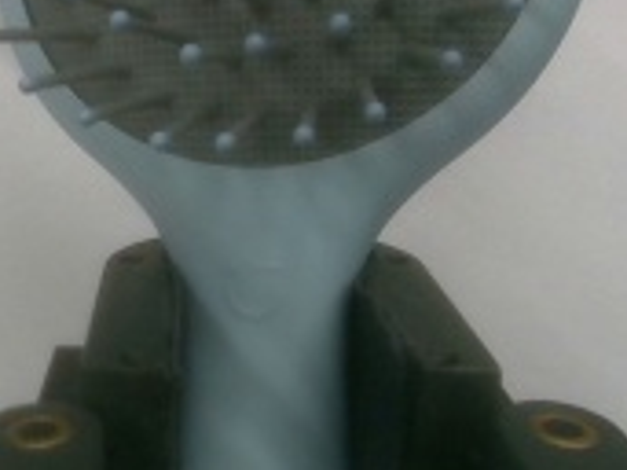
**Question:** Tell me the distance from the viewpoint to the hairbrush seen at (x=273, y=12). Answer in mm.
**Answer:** About 85 millimetres from the camera.

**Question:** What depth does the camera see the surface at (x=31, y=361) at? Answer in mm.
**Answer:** I'd estimate 180 millimetres.

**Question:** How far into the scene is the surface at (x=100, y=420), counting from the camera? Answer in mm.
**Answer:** 70 millimetres from the camera.

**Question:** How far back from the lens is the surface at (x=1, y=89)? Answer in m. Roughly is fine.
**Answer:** Depth: 0.22 metres.

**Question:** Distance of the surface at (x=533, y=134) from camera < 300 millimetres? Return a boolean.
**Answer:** True

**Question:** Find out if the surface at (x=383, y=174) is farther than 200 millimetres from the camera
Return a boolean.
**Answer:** False

